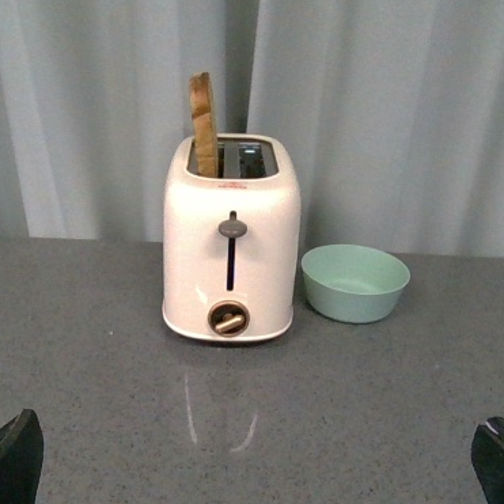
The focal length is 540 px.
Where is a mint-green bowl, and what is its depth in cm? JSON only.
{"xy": [355, 280], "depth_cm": 66.7}
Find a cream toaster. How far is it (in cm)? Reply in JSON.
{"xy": [230, 223], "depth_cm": 45.4}
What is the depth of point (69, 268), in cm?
71.1
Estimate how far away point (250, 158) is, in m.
0.57
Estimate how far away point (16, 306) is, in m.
0.62
